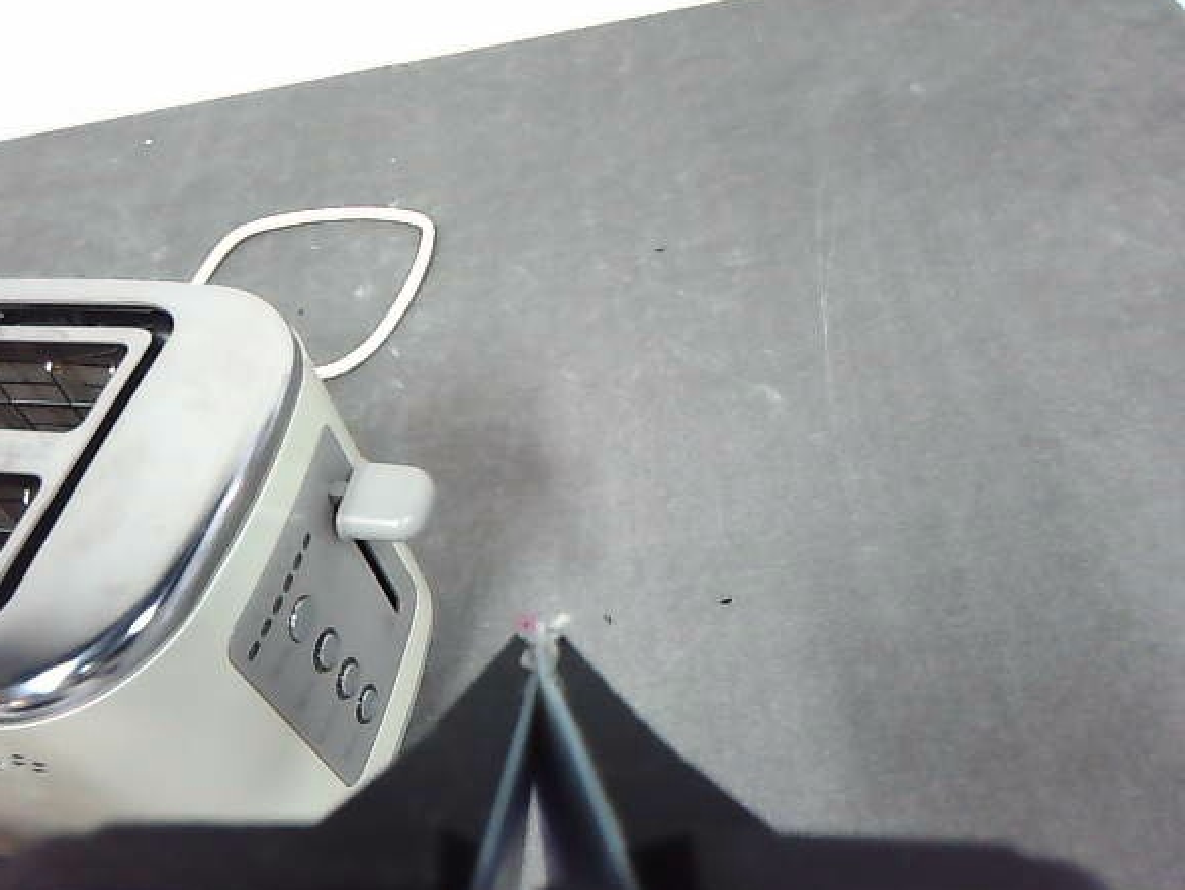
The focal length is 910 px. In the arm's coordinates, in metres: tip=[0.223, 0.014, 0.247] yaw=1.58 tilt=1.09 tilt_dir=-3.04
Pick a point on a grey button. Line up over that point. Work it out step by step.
Grey button: at (306, 611)
Going straight down, the gripper lands: below the image
Offset right in the image ≈ -0.094 m
Offset up in the image ≈ 0.084 m
Image right, in the arm's axes = (cos(yaw), sin(yaw)) = (cos(1.58), sin(1.58)) = (-0.009, 1.000)
Image up, in the arm's axes = (-sin(yaw), cos(yaw)) = (-1.000, -0.009)
Move = offset right · image right + offset up · image up = -0.094 · (-0.009, 1.000) + 0.084 · (-1.000, -0.009) = (-0.083, -0.095) m
Goal = tip + move = (0.223, 0.014) + (-0.083, -0.095) = (0.140, -0.081) m
Length of the move = √((-0.083)² + (-0.095)²) = 0.126 m
Lined up before moving (within 0.02 m)? 0.126 ≥ 0.02, so no
